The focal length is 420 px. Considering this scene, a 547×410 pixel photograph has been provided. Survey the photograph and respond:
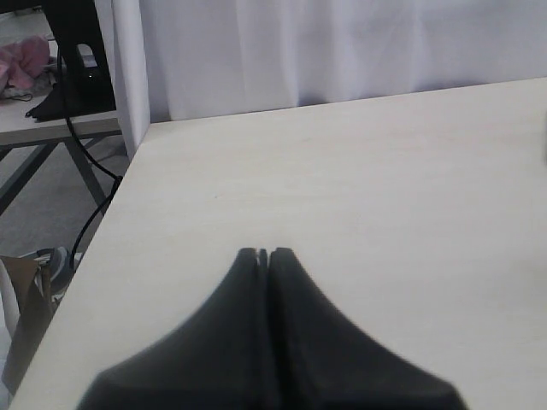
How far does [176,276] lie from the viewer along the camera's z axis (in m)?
0.393

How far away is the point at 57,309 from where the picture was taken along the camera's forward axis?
1.242ft

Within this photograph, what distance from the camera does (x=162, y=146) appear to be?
2.031ft

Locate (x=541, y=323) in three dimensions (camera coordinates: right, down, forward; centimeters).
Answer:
(18.4, 9.4, 29.0)

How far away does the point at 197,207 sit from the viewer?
18.99 inches

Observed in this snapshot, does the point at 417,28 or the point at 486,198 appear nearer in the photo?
the point at 486,198

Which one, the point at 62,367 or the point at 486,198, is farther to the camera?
the point at 486,198

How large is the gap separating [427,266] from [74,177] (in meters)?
1.926

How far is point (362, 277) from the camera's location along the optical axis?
355 mm

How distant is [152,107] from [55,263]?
73.6cm

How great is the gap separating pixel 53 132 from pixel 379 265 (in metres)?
0.700

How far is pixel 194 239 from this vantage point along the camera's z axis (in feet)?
1.423

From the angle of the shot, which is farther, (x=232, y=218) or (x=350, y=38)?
(x=350, y=38)

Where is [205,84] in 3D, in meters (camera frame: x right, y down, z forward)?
(-0.102, -0.156, 0.651)

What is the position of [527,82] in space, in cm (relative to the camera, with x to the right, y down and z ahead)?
(37.4, -15.2, 62.1)

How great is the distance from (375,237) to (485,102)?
0.320m

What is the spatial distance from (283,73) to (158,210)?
0.953 ft

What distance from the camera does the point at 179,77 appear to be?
0.647 meters

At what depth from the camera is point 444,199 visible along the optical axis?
425 mm

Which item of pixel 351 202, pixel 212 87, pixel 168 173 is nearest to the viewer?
pixel 351 202

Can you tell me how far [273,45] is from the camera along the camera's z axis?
61.9 cm

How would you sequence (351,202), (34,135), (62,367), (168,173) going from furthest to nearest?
(34,135)
(168,173)
(351,202)
(62,367)

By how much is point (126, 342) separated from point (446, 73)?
564 mm
